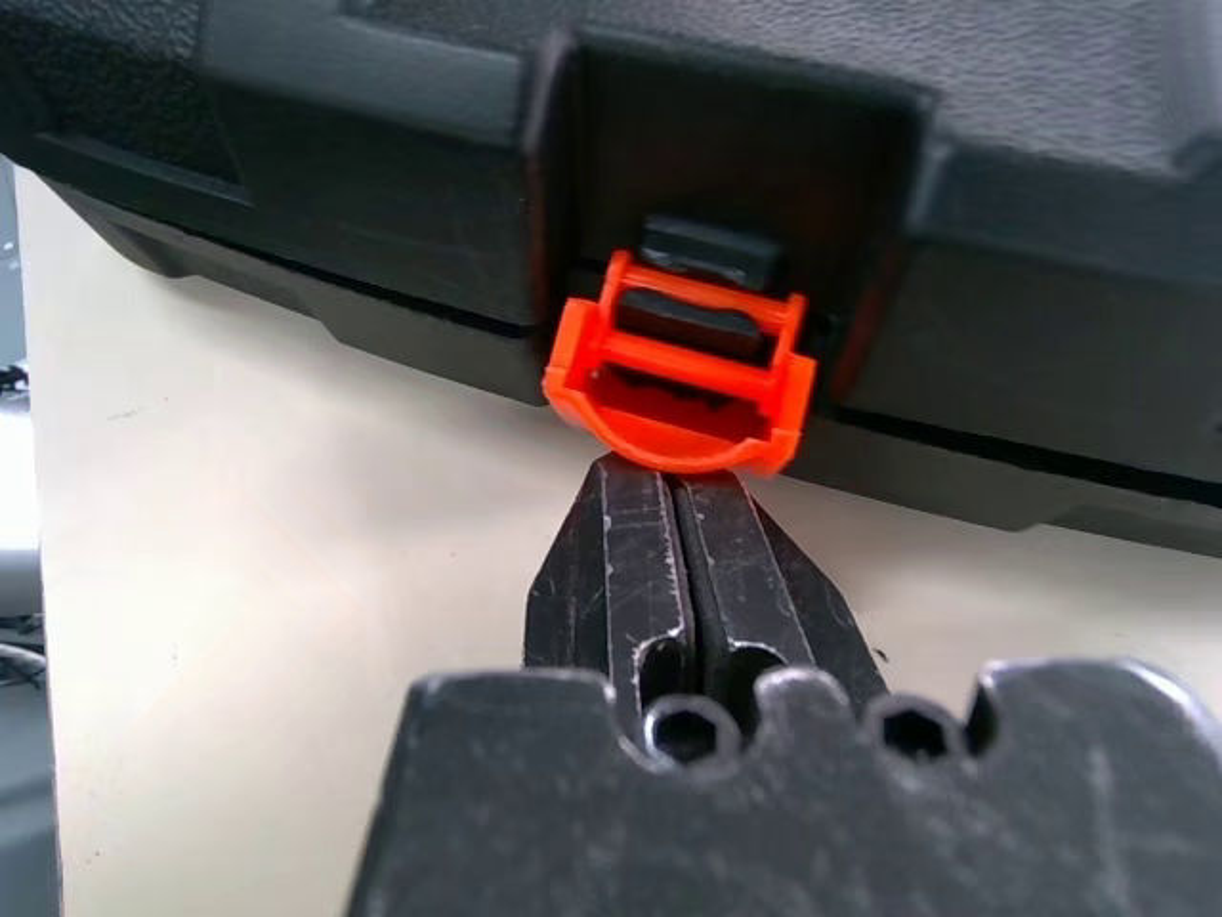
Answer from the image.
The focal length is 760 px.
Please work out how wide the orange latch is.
It measures about 27 mm.

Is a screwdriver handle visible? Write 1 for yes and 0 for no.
0

